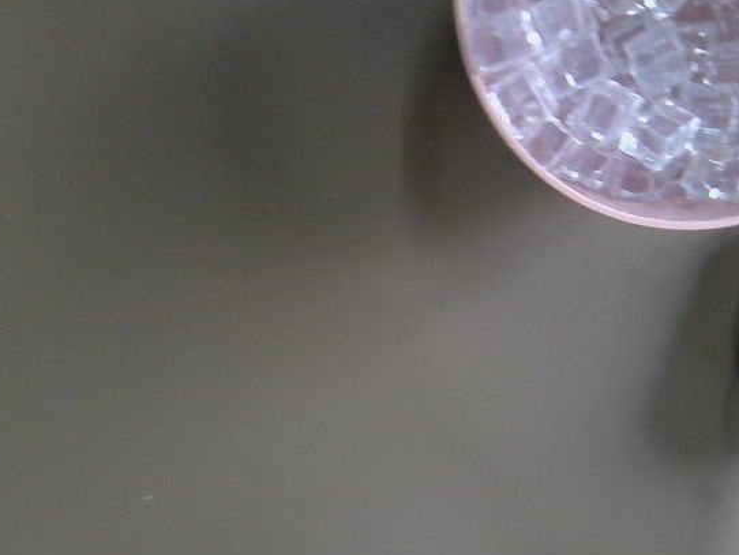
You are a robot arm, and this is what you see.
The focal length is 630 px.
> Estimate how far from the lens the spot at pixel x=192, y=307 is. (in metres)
About 0.358 m.
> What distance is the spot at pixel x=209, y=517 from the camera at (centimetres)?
About 37.5 cm.
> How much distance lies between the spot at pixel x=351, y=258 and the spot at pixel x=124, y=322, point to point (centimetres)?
About 13.2 cm.
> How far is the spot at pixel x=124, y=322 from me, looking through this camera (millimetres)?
About 360 mm.
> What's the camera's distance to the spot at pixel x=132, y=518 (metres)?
About 0.376 m.
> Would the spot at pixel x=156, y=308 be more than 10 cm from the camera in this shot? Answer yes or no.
Yes.
